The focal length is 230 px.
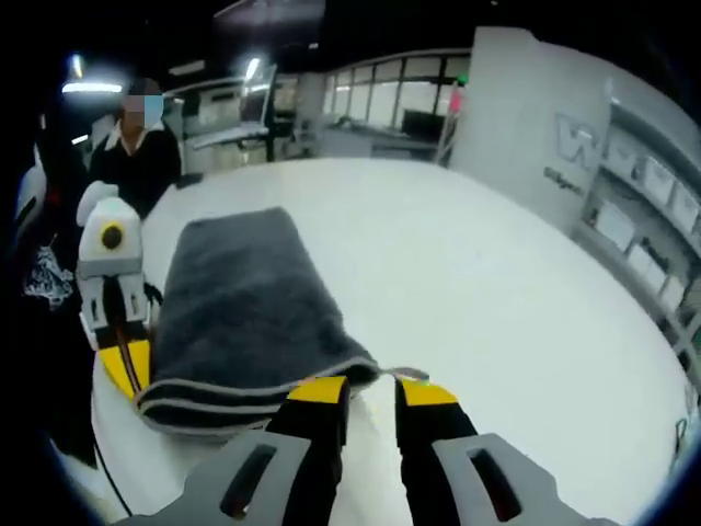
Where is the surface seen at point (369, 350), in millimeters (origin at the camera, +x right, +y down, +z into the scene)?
(3, 74, 216)

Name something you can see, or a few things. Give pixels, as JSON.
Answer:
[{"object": "shelf bins", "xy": [615, 224]}]

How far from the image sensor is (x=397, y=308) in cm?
26.4

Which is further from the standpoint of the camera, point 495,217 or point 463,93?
point 463,93

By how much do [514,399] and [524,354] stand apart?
0.07 meters

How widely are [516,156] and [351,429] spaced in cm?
277.7

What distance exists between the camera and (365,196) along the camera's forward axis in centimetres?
52.6

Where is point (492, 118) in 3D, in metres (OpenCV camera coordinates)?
(1.418, -1.738, 1.895)

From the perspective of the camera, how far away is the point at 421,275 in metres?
0.32

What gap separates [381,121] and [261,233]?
473.6 cm

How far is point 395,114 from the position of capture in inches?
143.81

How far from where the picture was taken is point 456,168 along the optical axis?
249.3 centimetres

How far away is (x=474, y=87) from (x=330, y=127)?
1888 millimetres

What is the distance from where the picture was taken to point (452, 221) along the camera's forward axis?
1.594ft

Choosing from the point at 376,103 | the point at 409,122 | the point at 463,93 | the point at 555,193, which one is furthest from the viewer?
the point at 376,103

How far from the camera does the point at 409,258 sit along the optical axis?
1.136ft

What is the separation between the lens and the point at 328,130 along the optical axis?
2.53 meters

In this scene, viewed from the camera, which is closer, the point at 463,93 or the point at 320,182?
the point at 320,182
